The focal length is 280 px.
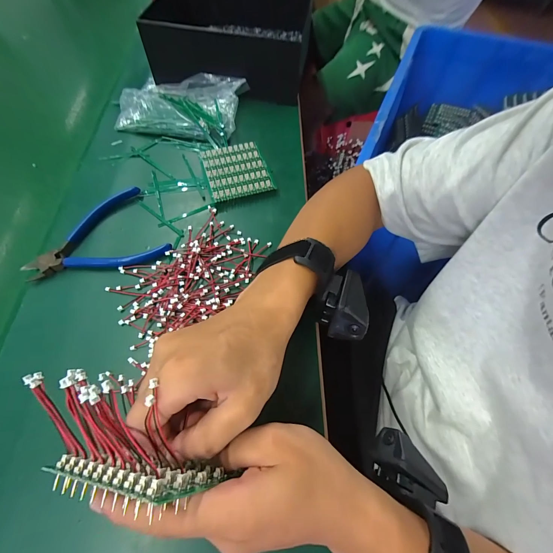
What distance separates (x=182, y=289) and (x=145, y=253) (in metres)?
0.06

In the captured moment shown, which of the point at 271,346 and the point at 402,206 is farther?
the point at 402,206

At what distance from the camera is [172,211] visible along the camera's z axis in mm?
348

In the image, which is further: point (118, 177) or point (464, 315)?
point (118, 177)

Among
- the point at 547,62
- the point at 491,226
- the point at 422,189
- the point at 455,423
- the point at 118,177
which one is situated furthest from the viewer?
the point at 547,62

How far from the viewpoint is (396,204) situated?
11.43 inches

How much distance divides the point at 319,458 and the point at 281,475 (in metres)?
0.03

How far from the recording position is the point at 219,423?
166 millimetres

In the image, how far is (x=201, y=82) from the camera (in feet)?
1.44

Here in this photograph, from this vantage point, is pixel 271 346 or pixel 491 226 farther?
pixel 491 226

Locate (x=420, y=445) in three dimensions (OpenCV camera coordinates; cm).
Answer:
(16.1, 18.8, 31.6)

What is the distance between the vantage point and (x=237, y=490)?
151 mm

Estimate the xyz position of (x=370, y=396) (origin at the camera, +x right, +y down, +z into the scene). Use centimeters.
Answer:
(15.3, 19.5, 46.2)

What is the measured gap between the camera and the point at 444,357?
0.31m

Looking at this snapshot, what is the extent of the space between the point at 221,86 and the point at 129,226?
26.3cm

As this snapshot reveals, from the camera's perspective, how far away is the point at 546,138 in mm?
200

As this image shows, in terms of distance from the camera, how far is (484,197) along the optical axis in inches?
9.34

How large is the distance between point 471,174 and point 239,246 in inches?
8.99

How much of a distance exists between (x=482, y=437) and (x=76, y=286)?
1.442 feet

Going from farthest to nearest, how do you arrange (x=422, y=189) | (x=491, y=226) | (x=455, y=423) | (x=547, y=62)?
(x=547, y=62) → (x=455, y=423) → (x=422, y=189) → (x=491, y=226)

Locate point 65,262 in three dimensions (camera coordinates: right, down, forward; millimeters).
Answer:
(-224, -15, 301)

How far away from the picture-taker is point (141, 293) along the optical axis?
296 mm

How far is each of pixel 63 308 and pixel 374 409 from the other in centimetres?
44.1
